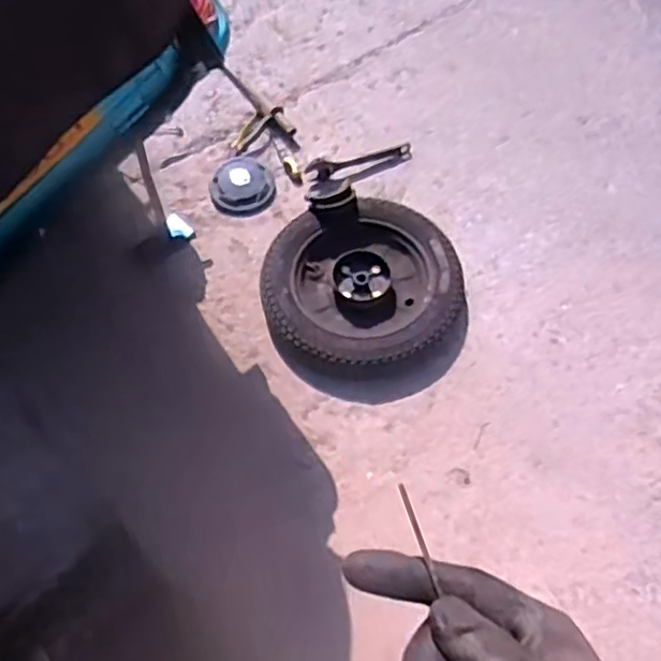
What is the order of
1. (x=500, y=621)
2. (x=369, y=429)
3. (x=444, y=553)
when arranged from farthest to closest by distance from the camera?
(x=369, y=429)
(x=444, y=553)
(x=500, y=621)

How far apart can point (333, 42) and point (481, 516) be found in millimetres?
1456

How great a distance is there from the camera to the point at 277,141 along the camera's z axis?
1.906m

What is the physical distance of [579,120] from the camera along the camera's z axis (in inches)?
75.52

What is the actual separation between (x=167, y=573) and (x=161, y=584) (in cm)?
2.3

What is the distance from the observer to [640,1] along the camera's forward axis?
2.124 metres

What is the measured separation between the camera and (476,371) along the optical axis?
5.054 feet

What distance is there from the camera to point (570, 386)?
151.6cm

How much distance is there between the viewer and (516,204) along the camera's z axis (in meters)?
1.778

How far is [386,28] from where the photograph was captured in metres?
2.137

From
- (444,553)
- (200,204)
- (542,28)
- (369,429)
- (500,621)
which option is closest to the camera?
(500,621)

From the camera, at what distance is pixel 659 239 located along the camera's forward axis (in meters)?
1.702

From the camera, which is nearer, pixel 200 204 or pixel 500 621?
pixel 500 621

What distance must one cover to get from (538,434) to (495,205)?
2.014ft

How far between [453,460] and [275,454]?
36.7 centimetres

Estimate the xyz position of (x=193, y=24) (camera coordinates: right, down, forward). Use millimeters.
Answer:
(-194, -433, 993)

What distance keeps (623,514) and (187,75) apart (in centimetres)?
113.6

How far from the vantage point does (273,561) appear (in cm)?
137.6

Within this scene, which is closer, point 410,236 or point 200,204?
point 410,236

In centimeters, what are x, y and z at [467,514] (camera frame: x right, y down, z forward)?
(27.0, 36.3, 139.2)

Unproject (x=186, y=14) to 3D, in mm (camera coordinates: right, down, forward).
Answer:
(-201, -440, 978)

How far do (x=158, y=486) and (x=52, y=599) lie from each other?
0.283m

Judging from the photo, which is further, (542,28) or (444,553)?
(542,28)
